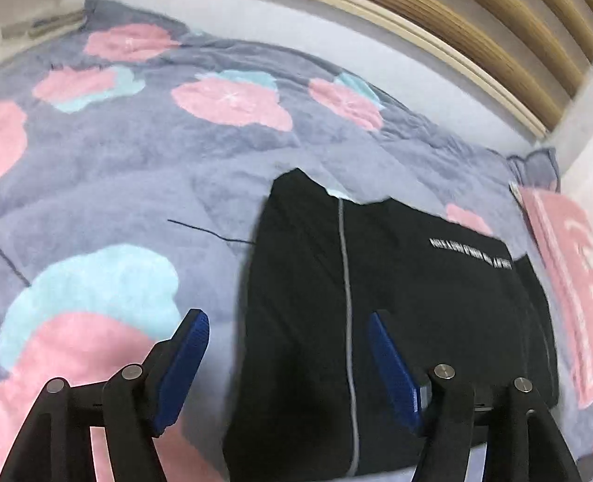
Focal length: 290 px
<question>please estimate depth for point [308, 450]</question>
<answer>I'd estimate 148 mm.</answer>
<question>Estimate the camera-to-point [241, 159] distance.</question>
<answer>Point [241, 159] sits about 391 mm away.</answer>
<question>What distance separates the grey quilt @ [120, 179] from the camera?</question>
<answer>About 287 mm.</answer>
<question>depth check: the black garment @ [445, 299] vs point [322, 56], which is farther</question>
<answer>It's point [322, 56].</answer>
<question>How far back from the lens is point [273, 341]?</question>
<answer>I'd estimate 201 mm.</answer>
